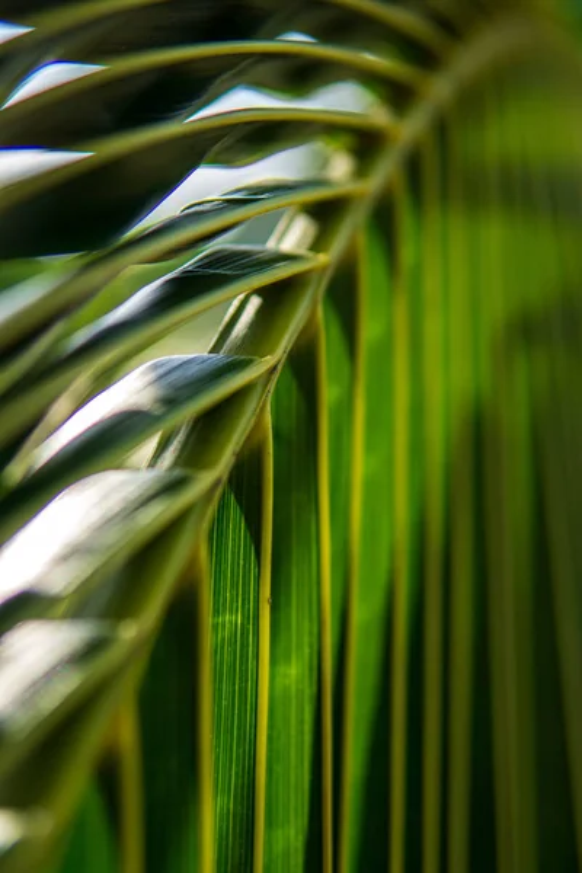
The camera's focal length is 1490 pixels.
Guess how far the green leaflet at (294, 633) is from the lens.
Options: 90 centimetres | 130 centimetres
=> 90 centimetres
